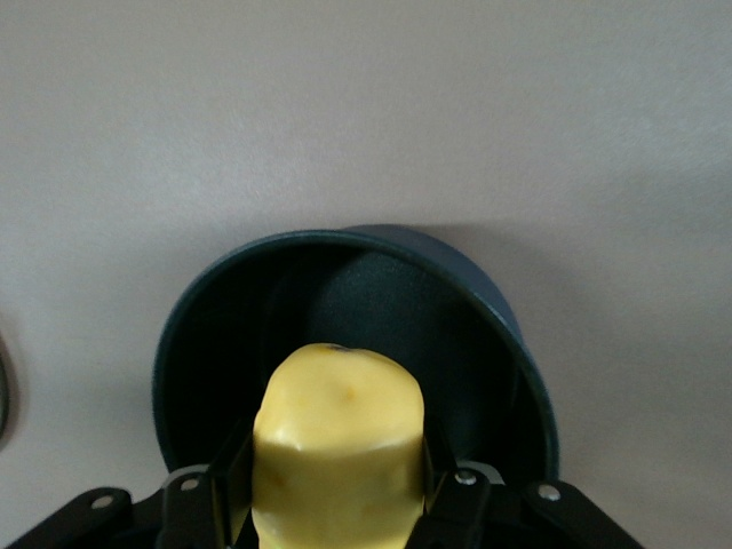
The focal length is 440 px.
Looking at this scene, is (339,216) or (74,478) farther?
(74,478)

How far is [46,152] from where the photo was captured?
291mm

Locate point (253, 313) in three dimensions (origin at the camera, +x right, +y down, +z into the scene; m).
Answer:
(-0.064, 0.021, 0.245)

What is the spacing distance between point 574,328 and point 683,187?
82 mm

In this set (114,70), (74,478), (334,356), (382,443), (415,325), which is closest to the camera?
(382,443)

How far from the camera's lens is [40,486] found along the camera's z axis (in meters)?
0.36

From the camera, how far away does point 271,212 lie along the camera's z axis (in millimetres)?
257

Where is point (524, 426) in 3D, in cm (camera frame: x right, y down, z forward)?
(7.4, 7.2, 21.1)

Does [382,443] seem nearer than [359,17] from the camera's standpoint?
Yes

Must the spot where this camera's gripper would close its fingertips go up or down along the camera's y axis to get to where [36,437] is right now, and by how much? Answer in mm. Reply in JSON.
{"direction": "down", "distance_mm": 69}

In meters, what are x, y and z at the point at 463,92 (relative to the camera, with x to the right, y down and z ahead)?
(0.047, -0.091, 0.217)

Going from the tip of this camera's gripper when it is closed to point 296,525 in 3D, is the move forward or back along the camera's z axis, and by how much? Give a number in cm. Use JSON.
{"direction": "back", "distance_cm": 2.9}

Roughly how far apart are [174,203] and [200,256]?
0.04m

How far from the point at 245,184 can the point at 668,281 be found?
228 millimetres

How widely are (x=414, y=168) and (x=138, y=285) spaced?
0.20 m

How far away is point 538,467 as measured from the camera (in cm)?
17.8

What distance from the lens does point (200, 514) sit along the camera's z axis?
3.84 inches

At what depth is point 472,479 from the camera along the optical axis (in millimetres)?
112

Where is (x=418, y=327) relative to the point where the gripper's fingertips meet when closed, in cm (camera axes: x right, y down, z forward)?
(3.8, -3.2, 7.8)

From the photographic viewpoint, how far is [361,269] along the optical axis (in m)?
0.24

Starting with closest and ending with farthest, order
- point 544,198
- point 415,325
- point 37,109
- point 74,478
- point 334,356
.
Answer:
1. point 334,356
2. point 544,198
3. point 415,325
4. point 37,109
5. point 74,478

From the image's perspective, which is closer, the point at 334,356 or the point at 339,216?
the point at 334,356

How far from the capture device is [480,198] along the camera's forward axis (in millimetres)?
225

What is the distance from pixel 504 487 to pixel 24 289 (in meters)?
0.36

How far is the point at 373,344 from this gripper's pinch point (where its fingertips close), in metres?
0.09

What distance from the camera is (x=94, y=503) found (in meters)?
0.10
